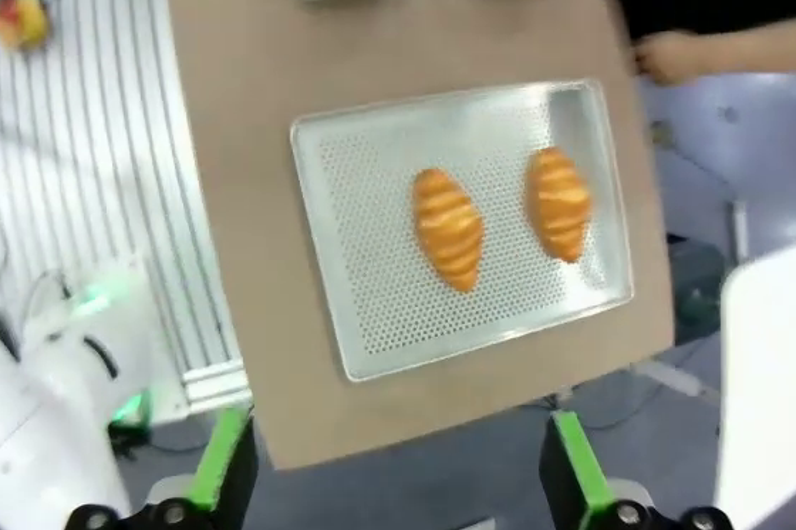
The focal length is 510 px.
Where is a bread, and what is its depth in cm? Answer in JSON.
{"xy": [448, 223], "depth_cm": 55.6}
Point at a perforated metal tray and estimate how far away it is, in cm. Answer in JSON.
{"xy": [400, 320], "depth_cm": 59.9}
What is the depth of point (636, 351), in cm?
69.0
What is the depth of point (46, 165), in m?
0.599
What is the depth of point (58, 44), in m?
0.582
